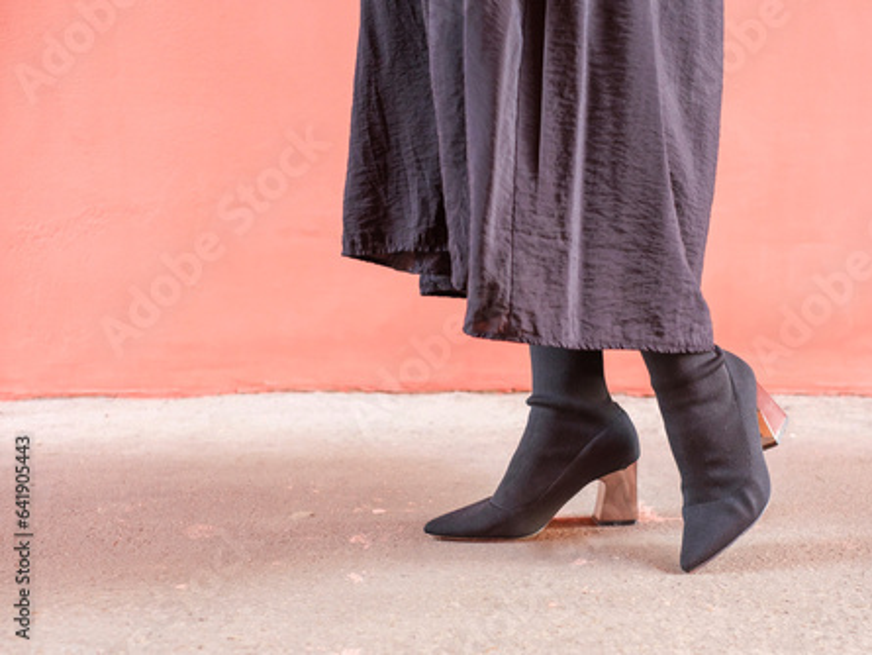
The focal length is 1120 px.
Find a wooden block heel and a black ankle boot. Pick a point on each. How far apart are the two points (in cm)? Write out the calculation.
Wooden block heel: pixel (771, 418), depth ≈ 126.7 cm
Black ankle boot: pixel (712, 448), depth ≈ 119.0 cm
Gap across the image ≈ 8.6 cm
Depth gap = 126.7 − 119.0 = 7.7 cm
Total distance = √(gap across the image² + depth gap²) = √(8.6² + 7.7²) = 11.5 cm
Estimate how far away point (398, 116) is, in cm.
126.5
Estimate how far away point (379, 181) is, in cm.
127.1
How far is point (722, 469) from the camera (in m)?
1.190
